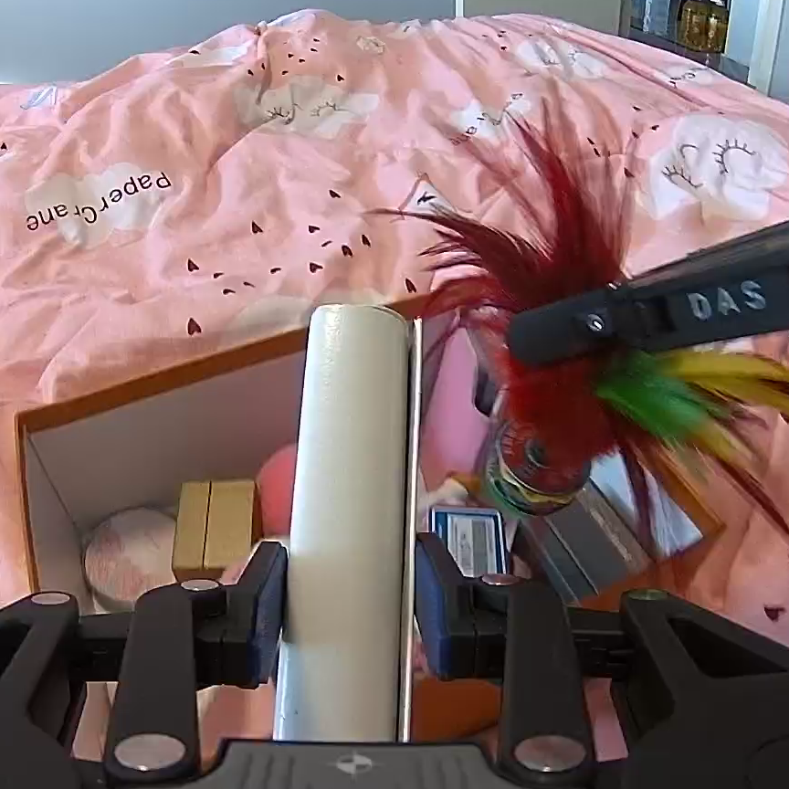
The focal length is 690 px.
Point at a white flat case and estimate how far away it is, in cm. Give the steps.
Position in the image: (353, 476)
Edges: (291, 520), (414, 527)
Size in pixels = √((414 - 291)² + (527 - 520)²) = 123 px
Actual size ≈ 2.7 cm
Distance from the camera = focal length · actual size / size in pixels = 690 · 2.7 / 123 = 15.1 cm
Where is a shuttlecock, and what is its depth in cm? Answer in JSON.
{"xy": [559, 383], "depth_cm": 21.4}
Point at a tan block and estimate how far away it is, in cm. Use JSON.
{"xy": [215, 527], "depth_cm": 35.6}
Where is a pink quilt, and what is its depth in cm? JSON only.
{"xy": [76, 220], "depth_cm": 67.5}
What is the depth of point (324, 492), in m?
0.146
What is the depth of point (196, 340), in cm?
49.5
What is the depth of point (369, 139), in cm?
85.3
